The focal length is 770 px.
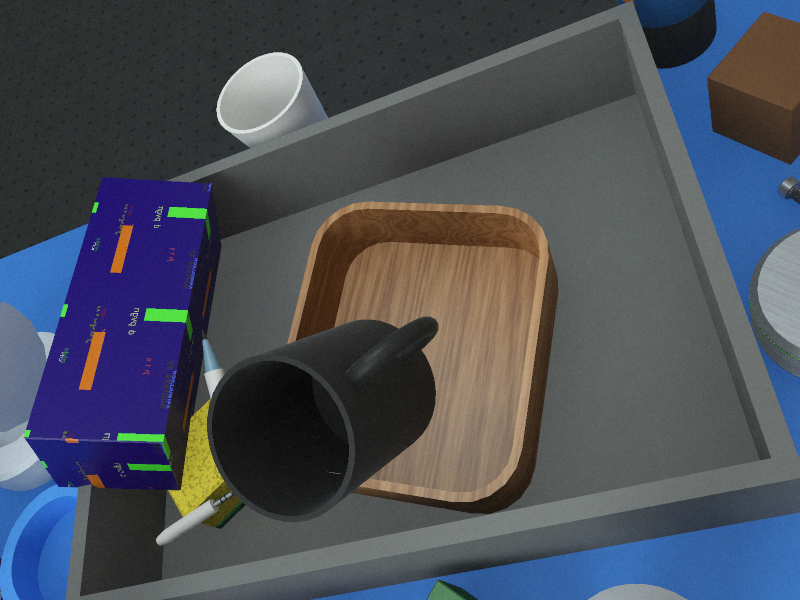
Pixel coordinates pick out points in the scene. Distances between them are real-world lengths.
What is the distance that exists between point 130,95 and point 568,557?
1770 millimetres

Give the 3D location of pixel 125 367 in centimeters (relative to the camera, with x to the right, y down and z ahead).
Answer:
(-16.3, 4.0, 45.8)

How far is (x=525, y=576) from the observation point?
426 millimetres

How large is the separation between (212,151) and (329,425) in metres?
1.328

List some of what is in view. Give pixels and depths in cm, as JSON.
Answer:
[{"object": "mug", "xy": [302, 426], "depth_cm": 44.3}, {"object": "bin", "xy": [470, 347], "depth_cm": 47.2}]

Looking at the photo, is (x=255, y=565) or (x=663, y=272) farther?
(x=663, y=272)

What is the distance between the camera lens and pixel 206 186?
0.547 m

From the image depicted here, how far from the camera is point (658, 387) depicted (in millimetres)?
439

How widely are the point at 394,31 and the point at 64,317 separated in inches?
50.51

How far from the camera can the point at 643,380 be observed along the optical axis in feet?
1.457

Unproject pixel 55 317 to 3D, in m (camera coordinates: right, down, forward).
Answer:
(-0.303, 0.015, 0.678)

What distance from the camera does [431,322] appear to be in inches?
14.76

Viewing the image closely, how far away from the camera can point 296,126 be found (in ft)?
1.844

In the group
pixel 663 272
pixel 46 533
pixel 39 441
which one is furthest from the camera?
pixel 46 533

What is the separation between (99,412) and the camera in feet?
1.444

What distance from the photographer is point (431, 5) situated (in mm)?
1596

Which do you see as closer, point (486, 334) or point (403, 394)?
point (403, 394)

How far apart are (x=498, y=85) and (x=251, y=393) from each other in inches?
10.34
